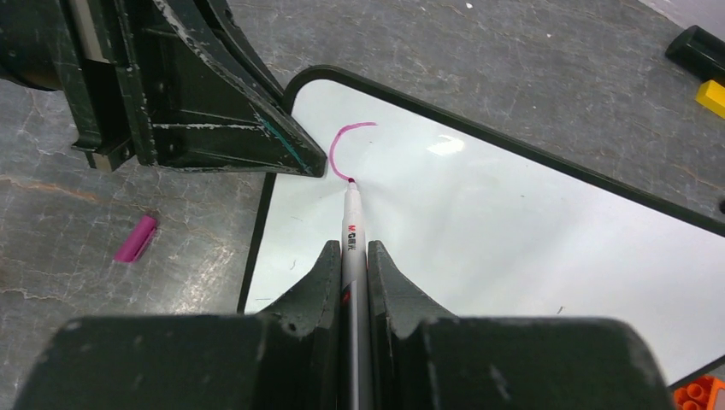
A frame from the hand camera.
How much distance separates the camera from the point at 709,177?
0.405 metres
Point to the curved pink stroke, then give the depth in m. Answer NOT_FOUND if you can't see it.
332,159, 0.188 metres
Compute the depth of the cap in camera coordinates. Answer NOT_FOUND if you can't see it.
0.296 metres
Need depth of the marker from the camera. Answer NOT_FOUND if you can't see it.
0.158 metres
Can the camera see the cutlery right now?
no
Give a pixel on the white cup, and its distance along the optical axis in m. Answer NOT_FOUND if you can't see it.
NOT_FOUND
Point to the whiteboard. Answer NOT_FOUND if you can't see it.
513,231
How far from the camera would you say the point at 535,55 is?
0.408 metres
